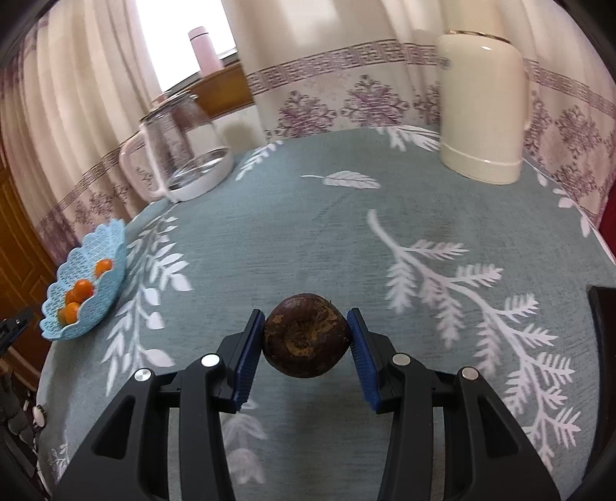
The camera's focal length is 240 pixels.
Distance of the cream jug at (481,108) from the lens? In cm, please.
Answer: 17 cm
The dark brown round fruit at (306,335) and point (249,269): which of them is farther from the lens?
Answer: Point (249,269)
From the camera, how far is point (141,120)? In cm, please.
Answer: 30 cm
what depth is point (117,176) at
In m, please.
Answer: 0.57 m
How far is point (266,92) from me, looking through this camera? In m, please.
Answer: 0.40 m
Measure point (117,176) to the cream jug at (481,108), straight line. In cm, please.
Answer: 91 cm
